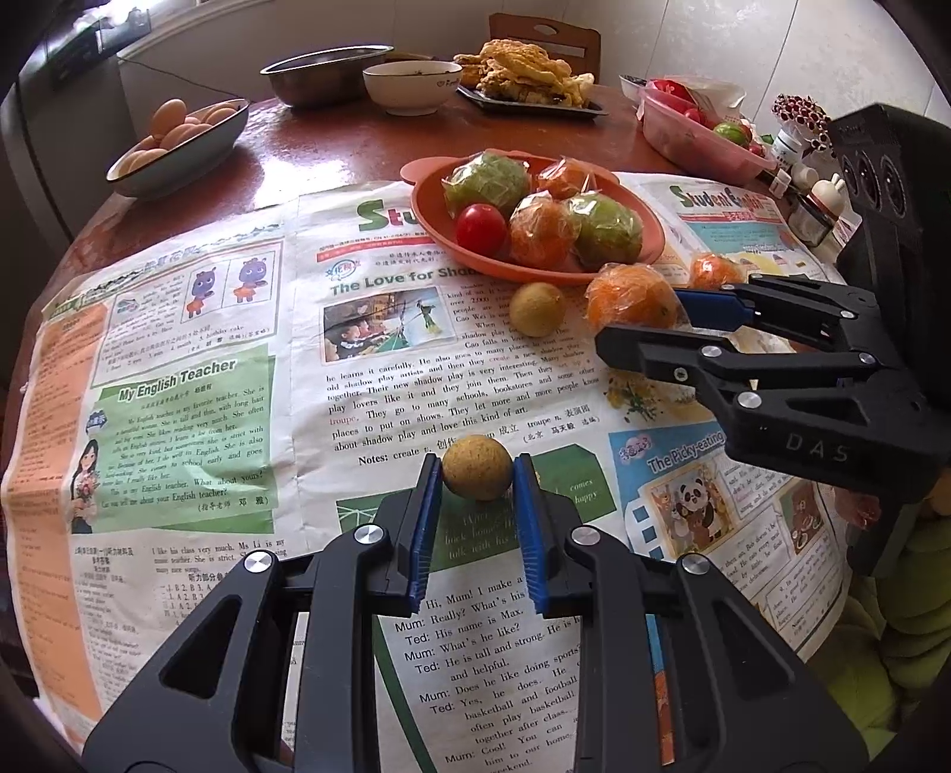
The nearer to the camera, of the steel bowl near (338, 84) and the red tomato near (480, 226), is the red tomato.
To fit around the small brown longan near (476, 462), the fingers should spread 1 in.
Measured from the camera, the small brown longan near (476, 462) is 5 in away.
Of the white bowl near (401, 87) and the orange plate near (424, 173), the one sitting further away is the white bowl.
